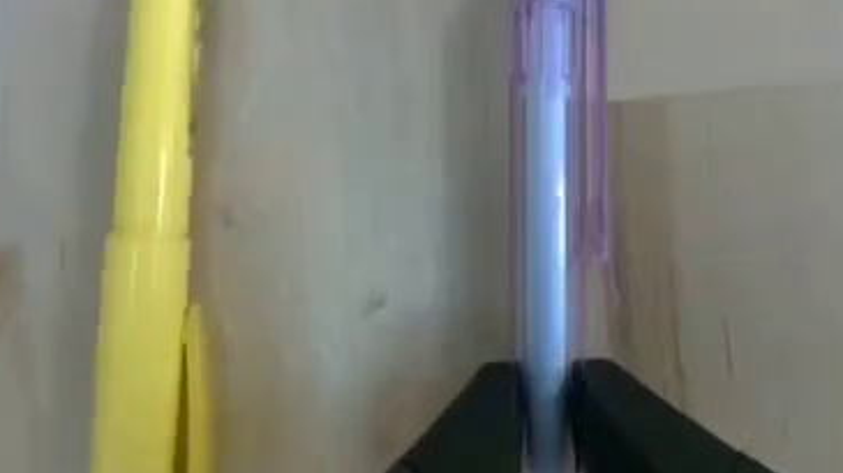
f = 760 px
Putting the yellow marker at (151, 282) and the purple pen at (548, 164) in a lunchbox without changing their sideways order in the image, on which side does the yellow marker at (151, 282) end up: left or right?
left
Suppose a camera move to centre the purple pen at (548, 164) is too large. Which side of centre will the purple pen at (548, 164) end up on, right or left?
left
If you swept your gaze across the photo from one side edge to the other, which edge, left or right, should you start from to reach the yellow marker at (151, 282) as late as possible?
right
